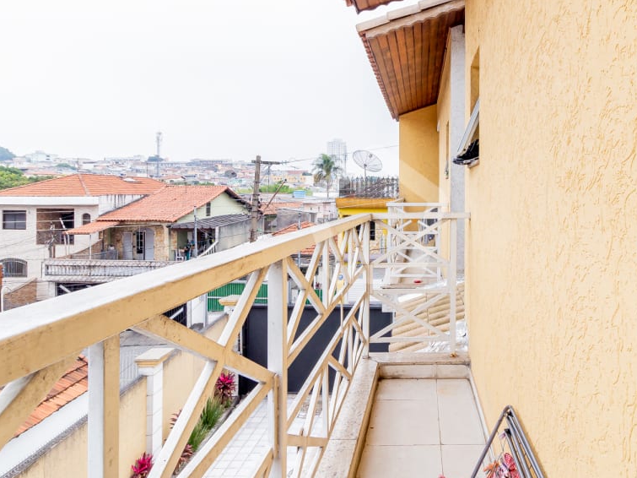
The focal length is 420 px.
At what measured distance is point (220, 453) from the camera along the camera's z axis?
1006 millimetres

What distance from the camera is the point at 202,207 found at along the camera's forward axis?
650 cm

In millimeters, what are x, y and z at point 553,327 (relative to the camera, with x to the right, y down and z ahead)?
(772, 291, 1313)

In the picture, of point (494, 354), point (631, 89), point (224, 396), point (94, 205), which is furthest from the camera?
point (94, 205)

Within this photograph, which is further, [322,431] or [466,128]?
[466,128]

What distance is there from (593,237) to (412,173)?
479 inches

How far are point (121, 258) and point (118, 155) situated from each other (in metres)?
12.9

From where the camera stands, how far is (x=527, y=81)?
1583 mm

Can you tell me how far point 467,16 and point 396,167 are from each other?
11.6 meters

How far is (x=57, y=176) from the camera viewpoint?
4.74 metres

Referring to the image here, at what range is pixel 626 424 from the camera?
2.73 ft

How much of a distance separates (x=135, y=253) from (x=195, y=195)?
5.47 feet

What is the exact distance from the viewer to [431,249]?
438 cm

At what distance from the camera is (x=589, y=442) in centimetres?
103

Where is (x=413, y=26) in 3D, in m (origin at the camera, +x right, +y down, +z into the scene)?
(1.40, -3.11, 5.88)

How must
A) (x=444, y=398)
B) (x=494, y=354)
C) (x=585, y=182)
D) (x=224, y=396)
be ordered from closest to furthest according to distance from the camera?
(x=585, y=182) < (x=224, y=396) < (x=494, y=354) < (x=444, y=398)

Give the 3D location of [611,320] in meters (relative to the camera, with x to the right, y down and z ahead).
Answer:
(0.67, 0.19, 0.90)

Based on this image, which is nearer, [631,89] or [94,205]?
[631,89]

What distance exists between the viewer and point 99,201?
15.0 ft

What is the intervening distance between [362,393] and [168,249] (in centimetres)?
323

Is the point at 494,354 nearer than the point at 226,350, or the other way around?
the point at 226,350

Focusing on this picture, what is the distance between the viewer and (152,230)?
210 inches

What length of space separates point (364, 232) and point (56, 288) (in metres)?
2.18
